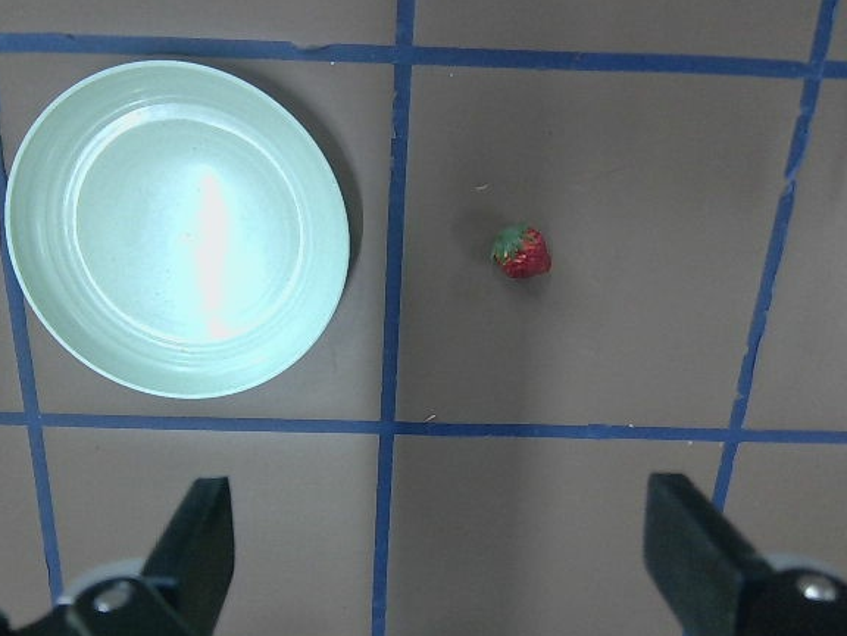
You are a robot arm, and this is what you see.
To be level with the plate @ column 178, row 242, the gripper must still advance twenty-seven centimetres.
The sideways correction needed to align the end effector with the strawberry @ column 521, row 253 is six centimetres right.
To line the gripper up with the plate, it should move fifteen centimetres left and three centimetres up.
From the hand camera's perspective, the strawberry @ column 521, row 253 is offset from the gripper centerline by three centimetres up.
